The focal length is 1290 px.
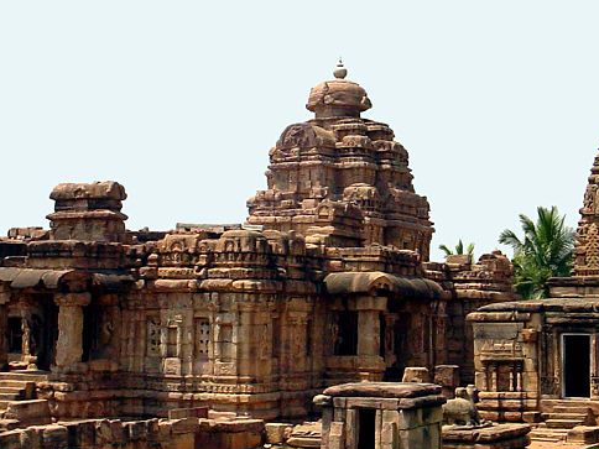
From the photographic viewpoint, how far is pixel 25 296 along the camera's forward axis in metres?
30.7

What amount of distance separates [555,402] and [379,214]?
13.0 meters

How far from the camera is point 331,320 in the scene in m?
31.4

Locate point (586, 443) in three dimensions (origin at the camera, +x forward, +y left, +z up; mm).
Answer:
(25810, -5740, -4389)

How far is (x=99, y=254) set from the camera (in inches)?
1198

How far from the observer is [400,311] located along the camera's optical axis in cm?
3295

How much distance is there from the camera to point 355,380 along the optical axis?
30.3 metres

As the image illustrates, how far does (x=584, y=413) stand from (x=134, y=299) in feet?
34.8

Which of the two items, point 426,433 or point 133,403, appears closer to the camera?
point 426,433

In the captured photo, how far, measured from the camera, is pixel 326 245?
34.4 meters

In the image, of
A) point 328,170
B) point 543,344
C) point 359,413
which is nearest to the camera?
point 359,413

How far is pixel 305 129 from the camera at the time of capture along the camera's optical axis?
40.6 meters

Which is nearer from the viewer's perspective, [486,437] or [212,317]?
[486,437]

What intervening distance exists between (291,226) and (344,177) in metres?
2.94

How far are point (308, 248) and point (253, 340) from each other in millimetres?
3790

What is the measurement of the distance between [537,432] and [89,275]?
35.1ft

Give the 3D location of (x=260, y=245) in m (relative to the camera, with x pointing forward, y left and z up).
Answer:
(28.85, 0.87, -0.47)

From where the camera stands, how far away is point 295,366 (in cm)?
2992

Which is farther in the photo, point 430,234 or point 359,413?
point 430,234

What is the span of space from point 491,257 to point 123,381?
12.7m

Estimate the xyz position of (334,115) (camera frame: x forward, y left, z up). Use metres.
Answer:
(42.02, -1.15, 3.54)

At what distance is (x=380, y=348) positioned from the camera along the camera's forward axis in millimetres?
31409

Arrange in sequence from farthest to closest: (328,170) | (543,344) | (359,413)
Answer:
(328,170), (543,344), (359,413)
